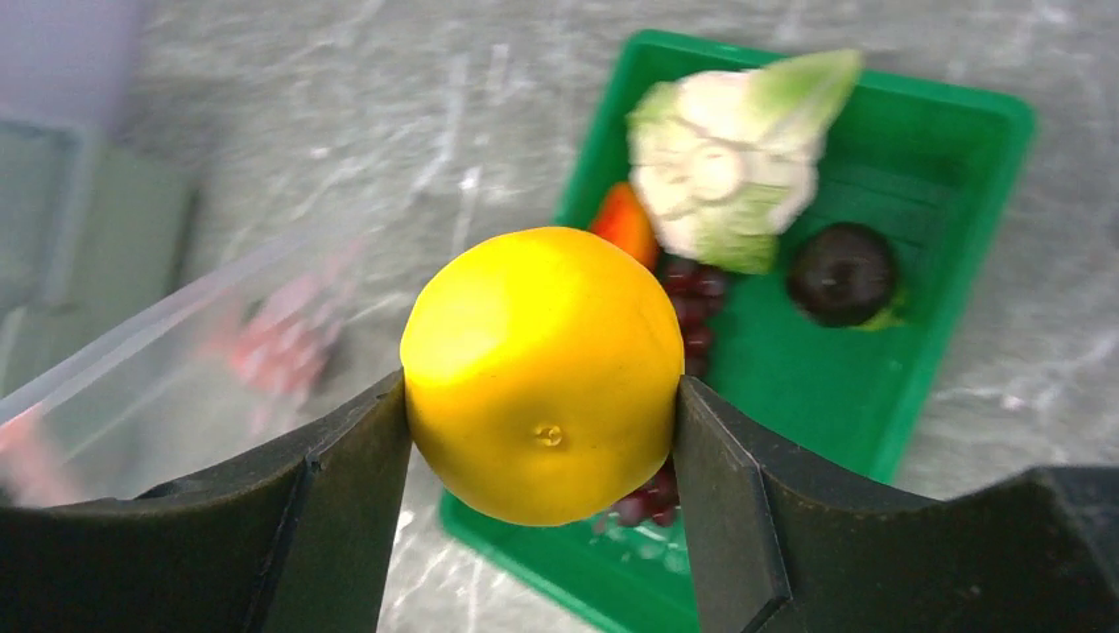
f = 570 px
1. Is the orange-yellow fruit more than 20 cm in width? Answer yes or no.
no
